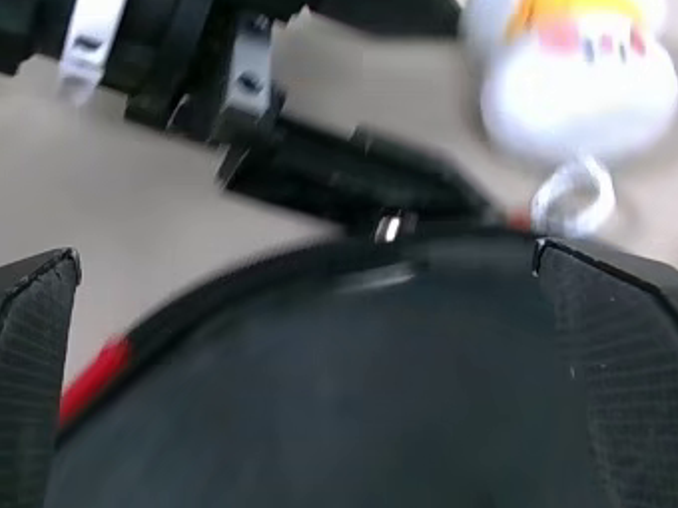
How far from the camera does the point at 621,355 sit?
8.9 cm

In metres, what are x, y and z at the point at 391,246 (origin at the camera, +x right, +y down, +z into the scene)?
(0.012, -0.002, 0.192)

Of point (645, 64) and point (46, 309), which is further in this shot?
point (645, 64)

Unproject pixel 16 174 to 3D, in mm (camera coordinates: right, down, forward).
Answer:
(-98, -24, 225)

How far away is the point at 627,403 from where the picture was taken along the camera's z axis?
8.8 centimetres

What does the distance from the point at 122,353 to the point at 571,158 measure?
0.135m

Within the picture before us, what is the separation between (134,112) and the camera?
20.1 cm

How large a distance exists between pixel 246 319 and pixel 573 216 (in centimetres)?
9.5

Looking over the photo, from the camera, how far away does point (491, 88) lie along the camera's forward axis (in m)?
0.229

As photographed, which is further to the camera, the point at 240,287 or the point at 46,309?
the point at 240,287

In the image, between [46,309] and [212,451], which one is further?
[212,451]

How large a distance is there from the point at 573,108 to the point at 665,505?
15.9 centimetres

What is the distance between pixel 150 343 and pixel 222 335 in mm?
17

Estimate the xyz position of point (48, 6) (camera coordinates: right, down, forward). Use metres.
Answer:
(-0.070, -0.060, 0.178)

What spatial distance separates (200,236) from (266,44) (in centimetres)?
5.5

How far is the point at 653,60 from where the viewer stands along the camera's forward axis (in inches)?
8.87

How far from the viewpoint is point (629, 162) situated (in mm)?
230

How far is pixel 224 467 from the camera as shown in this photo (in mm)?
175

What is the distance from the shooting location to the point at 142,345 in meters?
0.182

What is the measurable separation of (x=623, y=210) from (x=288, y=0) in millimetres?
106

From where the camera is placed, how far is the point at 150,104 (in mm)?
199
